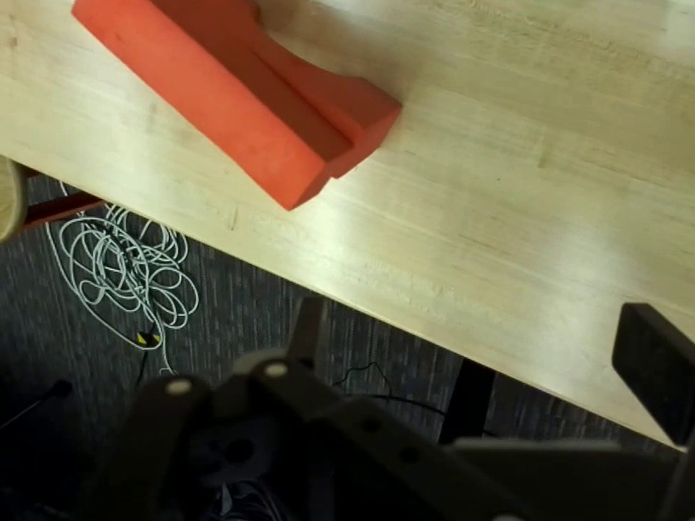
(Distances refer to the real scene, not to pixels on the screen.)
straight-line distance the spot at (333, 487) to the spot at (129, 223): 1903 mm
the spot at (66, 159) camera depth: 472 mm
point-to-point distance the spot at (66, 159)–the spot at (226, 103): 282 mm
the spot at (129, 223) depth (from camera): 1844 mm
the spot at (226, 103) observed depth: 258 mm
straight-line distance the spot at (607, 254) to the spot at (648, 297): 39 mm
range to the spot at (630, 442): 1485 mm
